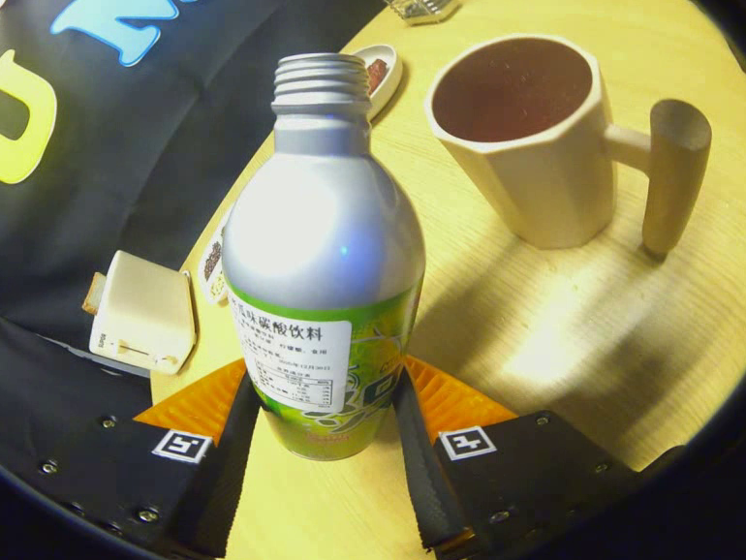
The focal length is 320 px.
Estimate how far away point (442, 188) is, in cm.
24.7
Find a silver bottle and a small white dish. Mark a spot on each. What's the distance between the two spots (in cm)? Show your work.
Silver bottle: at (324, 248), depth: about 7.4 cm
Small white dish: at (376, 51), depth: about 40.4 cm
Difference in the image plane: about 33.2 cm
Depth difference = 40.4 - 7.4 = 33.0 cm
Distance = sqrt(difference in the image plane^2 + depth difference^2) = sqrt(33.2^2 + 33.0^2) = 46.8 cm
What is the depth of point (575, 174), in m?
0.099
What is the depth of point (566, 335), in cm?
13.8
